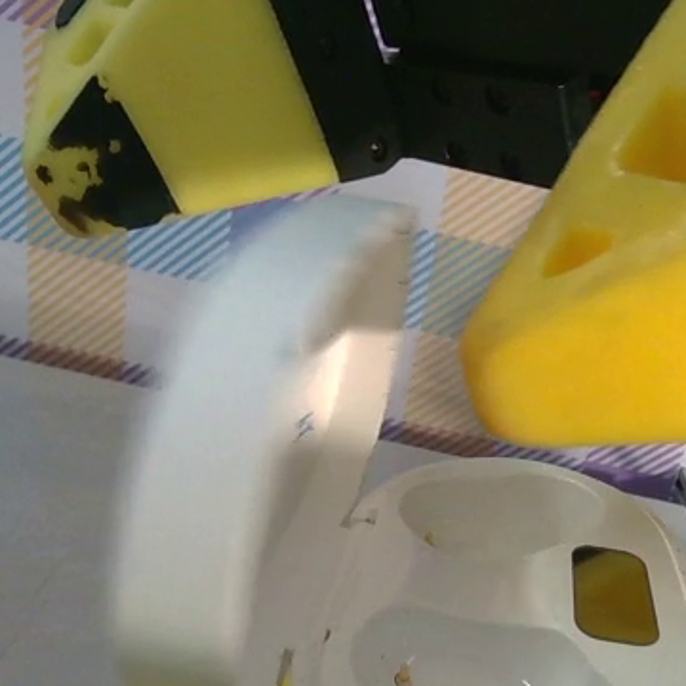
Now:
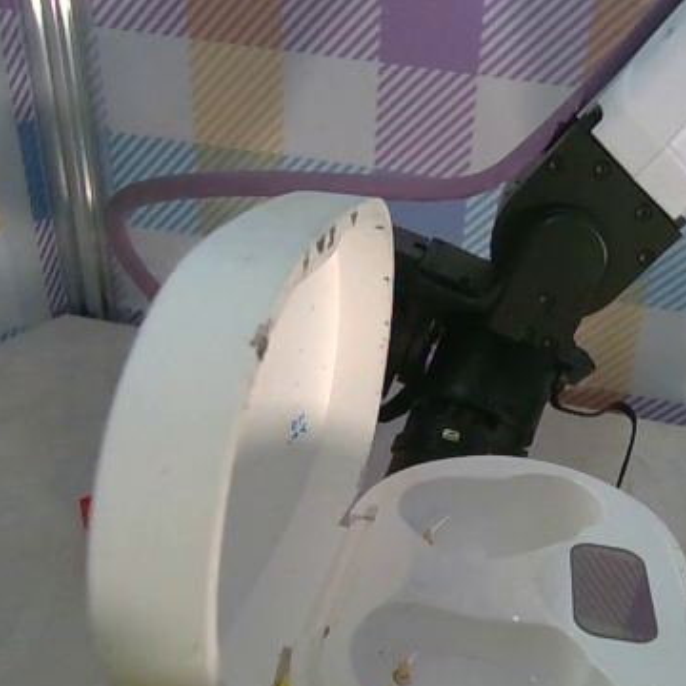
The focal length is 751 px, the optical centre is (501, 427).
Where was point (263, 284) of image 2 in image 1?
moved
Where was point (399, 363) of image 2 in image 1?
hidden
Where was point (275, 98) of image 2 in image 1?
hidden
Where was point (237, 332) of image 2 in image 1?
moved
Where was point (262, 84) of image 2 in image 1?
hidden
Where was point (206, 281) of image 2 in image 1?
moved
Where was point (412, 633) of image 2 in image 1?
moved
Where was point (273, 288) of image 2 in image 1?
moved
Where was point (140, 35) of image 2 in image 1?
out of view
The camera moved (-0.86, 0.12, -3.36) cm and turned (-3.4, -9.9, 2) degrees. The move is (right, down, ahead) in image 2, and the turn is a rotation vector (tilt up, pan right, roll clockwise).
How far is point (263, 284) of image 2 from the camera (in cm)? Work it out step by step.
Match in image 1: it moved, so can't triangulate
Depth by eye ≈ 6.9 cm
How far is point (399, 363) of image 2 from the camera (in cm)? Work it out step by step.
Match in image 1: hidden, so can't triangulate
Depth by eye ≈ 31.5 cm
